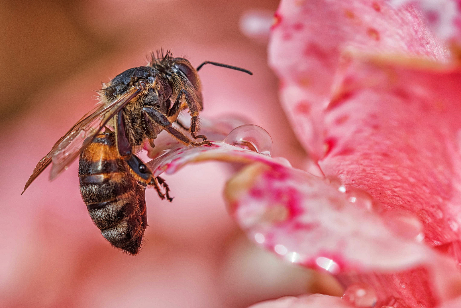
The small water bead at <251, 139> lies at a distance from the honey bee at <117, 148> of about 0.9 cm.
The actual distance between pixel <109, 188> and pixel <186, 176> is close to 1.5 cm.
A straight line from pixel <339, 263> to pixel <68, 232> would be 2.9 cm long.
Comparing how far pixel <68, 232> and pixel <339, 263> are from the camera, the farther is pixel <68, 232>.
